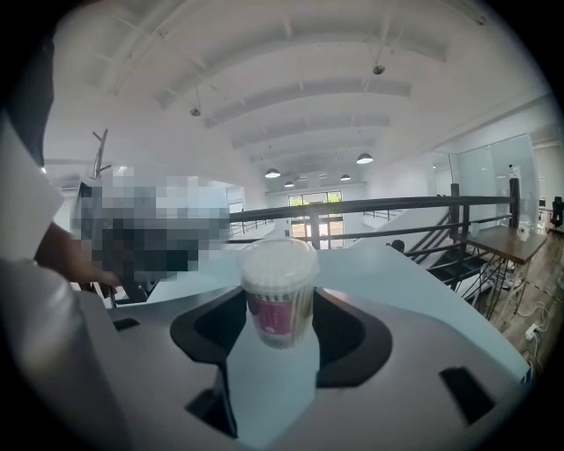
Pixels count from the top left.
[request] From this vantage point, how far off is the pink label near (275, 318)? I need it in metres.
[reply] Approx. 0.08 metres
[request] Quick check: how far is the pink label near (275, 318) from the spot at pixel (211, 129)? I need it in metres.
[reply] Approx. 4.91 metres
[request] So how far away from us is the cotton swab container near (280, 296) in this picture? I need it in metres.
[reply] Approx. 0.08 metres
[request] Is distance camera to the spot at pixel (263, 138) smaller than 3.3 metres? Write 1 for yes and 0 for no.
[reply] 0
[request] For the log: distance between the spot at pixel (233, 149) and the cotton swab container near (280, 296)? I need it in metres.
[reply] Approx. 5.52 metres
